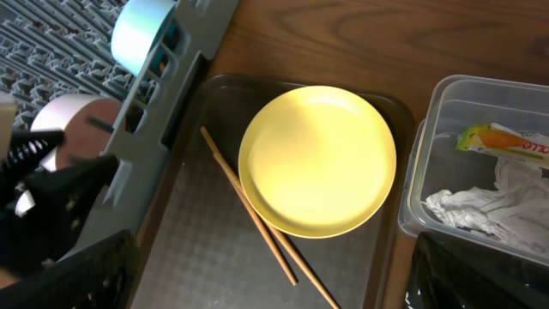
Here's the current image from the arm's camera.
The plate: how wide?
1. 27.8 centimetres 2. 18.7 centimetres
2.
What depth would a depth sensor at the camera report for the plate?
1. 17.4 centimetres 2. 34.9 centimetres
2.
